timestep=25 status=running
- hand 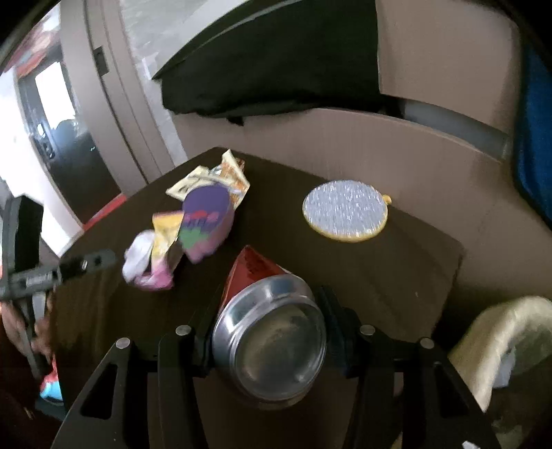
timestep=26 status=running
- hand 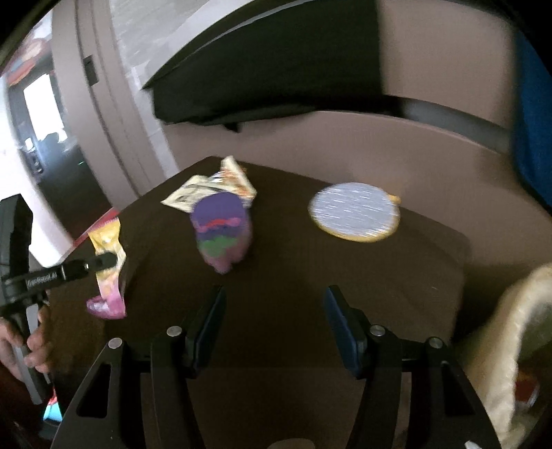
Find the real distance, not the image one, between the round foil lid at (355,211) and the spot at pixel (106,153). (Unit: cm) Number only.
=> 84.2
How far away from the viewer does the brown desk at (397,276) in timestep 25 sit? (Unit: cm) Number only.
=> 18.2
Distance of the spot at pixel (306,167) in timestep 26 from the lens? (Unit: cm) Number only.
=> 33.4
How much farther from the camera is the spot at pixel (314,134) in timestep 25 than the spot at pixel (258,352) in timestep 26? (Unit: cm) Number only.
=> 13.4
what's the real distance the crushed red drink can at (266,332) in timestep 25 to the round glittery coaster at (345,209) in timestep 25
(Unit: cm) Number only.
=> 20.0
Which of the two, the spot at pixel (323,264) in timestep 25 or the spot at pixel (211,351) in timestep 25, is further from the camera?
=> spot at pixel (323,264) in timestep 25
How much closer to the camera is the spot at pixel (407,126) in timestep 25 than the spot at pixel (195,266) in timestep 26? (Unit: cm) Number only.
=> 6.0
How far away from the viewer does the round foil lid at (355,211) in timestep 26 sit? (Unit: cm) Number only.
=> 23.7
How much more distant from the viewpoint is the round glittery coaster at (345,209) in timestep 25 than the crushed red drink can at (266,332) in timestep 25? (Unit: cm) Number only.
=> 16.7
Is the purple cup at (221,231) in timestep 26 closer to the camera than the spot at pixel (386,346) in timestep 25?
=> nope
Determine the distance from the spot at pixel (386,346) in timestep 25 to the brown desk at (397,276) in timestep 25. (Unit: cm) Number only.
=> 14.4
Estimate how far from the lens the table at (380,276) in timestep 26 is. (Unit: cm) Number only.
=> 18.2
